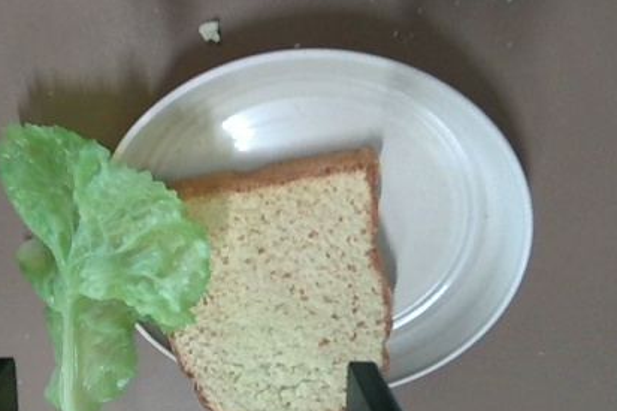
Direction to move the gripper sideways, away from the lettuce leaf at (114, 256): right.
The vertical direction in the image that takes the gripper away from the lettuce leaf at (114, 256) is down.
